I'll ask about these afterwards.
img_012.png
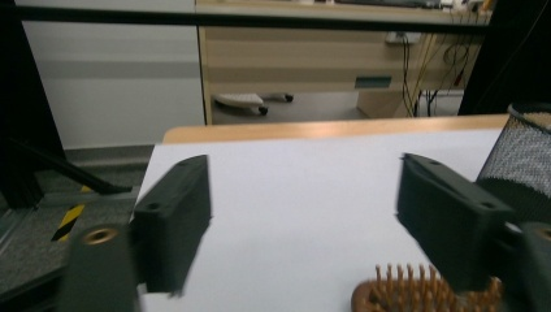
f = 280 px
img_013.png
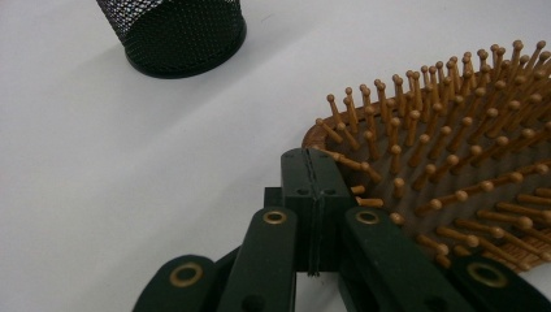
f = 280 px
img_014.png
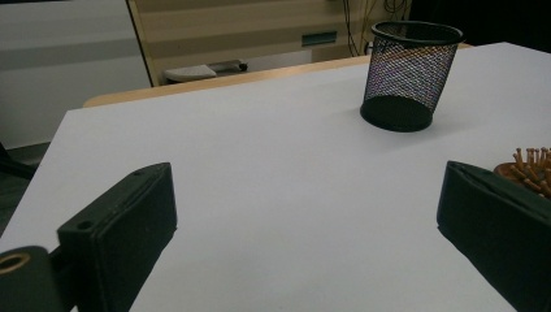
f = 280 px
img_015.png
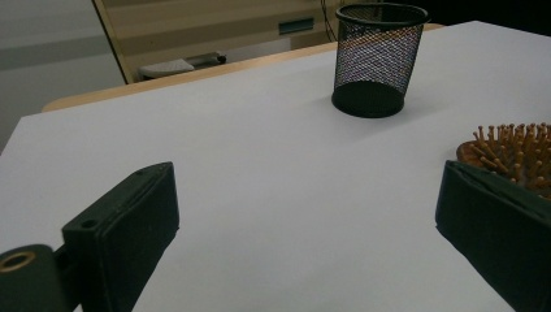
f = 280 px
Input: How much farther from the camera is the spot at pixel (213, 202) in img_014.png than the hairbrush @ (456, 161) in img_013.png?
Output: 0.15 m
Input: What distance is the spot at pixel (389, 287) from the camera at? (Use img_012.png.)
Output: roughly 0.19 m
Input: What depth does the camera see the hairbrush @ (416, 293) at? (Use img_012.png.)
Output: roughly 0.18 m
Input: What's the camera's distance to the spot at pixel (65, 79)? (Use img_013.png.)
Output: roughly 0.18 m
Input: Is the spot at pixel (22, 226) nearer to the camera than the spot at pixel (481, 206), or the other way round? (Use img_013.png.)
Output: the spot at pixel (481, 206)
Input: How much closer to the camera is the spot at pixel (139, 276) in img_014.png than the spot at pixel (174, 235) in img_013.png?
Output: 0.05 m
